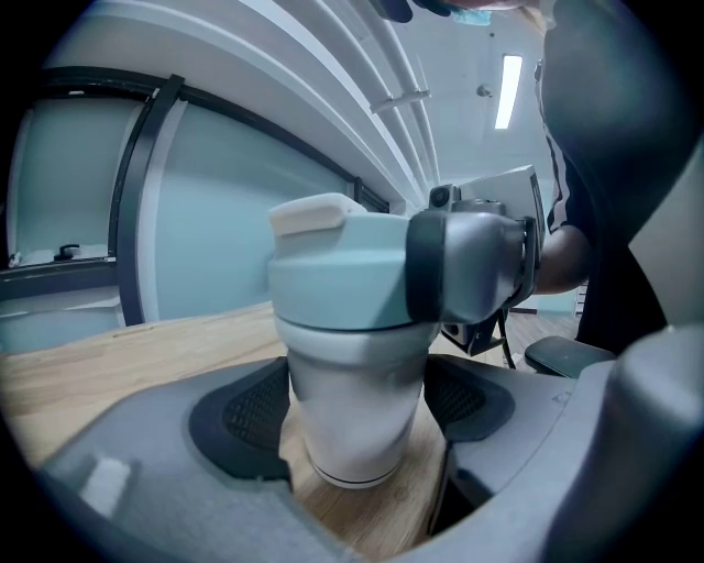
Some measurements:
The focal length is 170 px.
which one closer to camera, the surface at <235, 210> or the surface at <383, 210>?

The surface at <235, 210>

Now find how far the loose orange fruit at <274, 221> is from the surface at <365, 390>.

No loose orange fruit in this image

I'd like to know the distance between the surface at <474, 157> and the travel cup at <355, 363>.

390.6 centimeters

